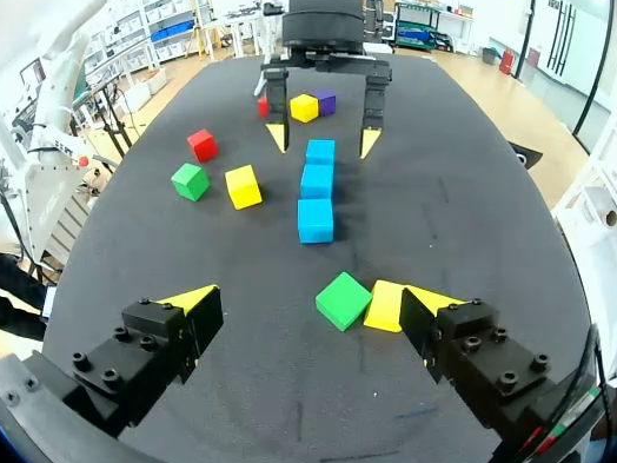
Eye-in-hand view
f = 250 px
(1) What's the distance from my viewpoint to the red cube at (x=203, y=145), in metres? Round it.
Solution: About 0.30 m
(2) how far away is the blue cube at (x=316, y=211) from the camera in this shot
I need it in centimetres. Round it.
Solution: About 22 cm
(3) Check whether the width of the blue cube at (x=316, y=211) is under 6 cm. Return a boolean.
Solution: True
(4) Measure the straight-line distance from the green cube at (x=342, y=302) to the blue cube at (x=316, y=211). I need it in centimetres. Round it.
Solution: About 8 cm
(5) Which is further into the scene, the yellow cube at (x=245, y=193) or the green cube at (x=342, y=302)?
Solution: The yellow cube
